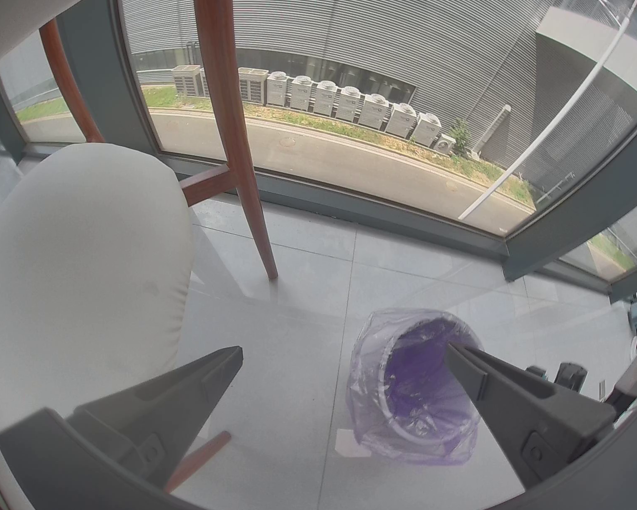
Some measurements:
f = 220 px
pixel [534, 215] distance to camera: 56 cm
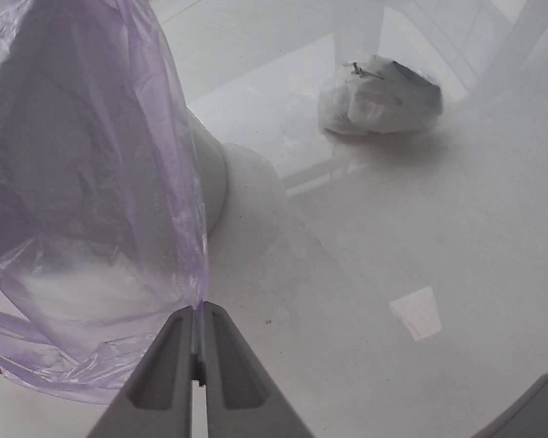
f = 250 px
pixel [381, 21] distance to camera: 26 cm
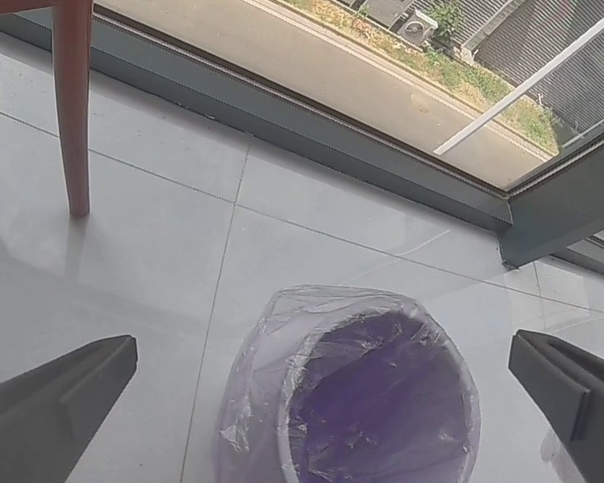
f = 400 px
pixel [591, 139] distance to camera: 71 cm
